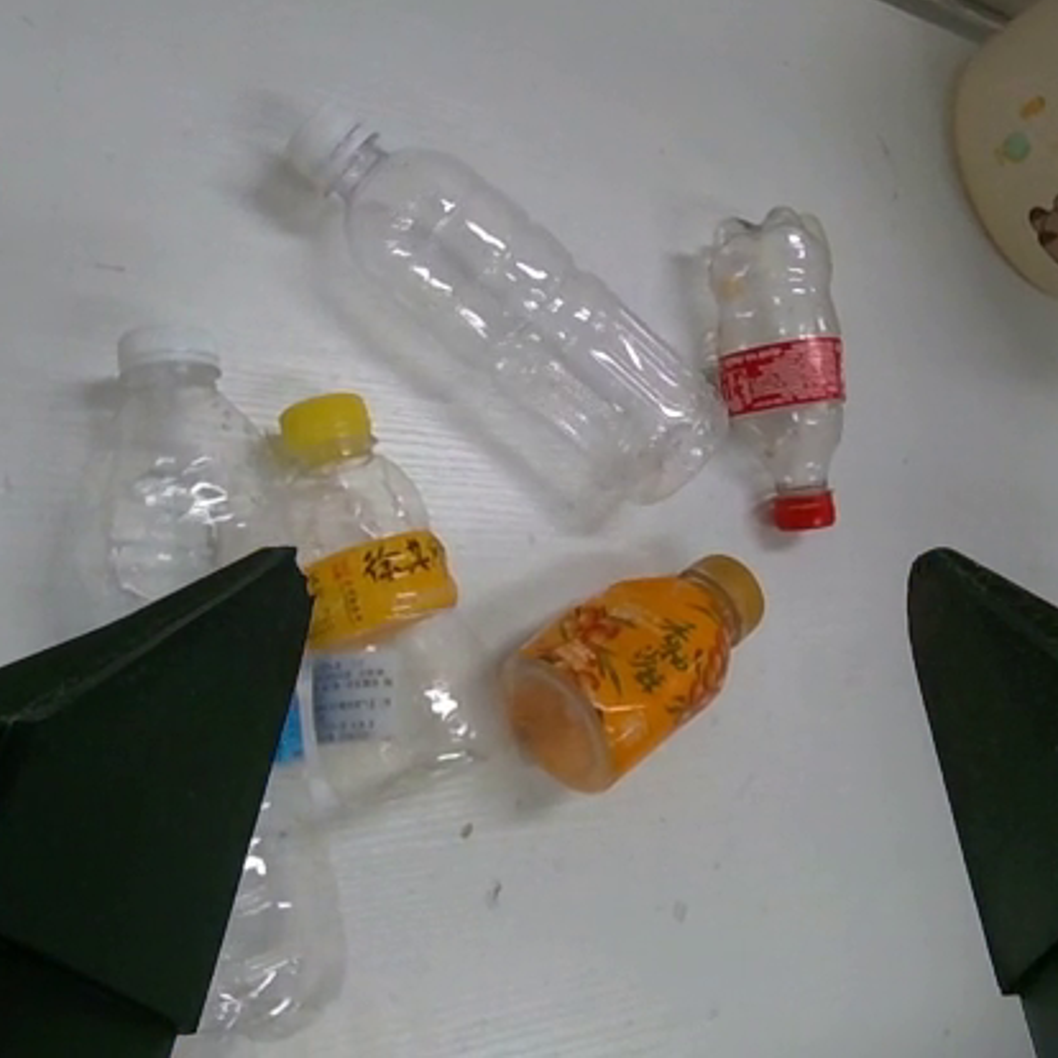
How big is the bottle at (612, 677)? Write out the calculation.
Physical size ~ 12.3 cm
Edges: (525, 752), (743, 567)
Size in the image = sqrt((743 - 525)**2 + (752 - 567)**2) = 286 px
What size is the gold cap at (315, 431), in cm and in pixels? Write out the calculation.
Physical size ~ 3.2 cm
Edges: (281, 440), (368, 418)
Size in the image = sqrt((368 - 281)**2 + (440 - 418)**2) = 90 px
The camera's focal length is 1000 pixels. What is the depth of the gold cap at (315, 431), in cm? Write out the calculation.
Distance from the camera = focal length * physical size / size in the image = 1000 * 3.2 / 90 = 35.6 cm
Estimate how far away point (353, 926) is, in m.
0.361
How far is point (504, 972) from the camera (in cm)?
38.6
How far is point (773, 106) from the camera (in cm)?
58.6
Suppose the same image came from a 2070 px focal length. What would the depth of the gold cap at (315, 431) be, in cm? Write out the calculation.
Distance from the camera = focal length * physical size / size in the image = 2070 * 3.2 / 90 = 73.6 cm
